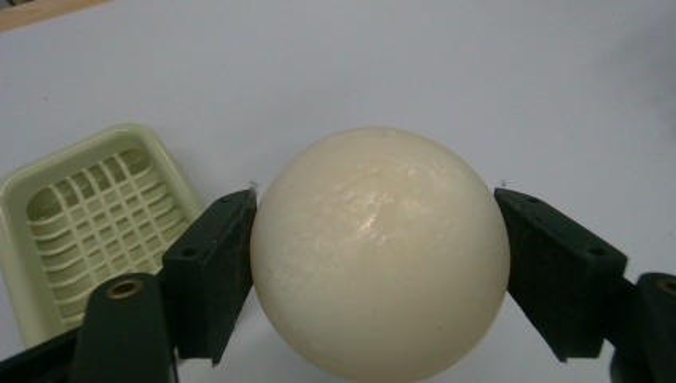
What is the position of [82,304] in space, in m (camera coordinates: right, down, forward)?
(-0.120, 0.053, 0.161)

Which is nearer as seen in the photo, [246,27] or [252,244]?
[252,244]

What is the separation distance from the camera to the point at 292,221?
80 mm

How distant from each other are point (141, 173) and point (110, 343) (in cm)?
16.7

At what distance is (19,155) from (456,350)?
273 millimetres

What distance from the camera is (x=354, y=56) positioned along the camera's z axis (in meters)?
0.28

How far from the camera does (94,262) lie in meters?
0.17

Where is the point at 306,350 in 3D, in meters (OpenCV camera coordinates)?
(-0.006, 0.034, 0.073)

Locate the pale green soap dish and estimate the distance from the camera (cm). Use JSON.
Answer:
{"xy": [86, 222], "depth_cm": 18.0}

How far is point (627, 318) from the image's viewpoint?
6.4cm

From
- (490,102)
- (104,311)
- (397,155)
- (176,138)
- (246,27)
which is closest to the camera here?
(104,311)

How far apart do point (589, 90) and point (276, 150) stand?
9.72 inches

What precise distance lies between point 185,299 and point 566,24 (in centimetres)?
38.0

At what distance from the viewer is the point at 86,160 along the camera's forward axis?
188 mm

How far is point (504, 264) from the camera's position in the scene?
81 mm

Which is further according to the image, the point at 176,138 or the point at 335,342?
the point at 176,138

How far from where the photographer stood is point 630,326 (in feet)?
0.21

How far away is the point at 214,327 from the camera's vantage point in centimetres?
6.9
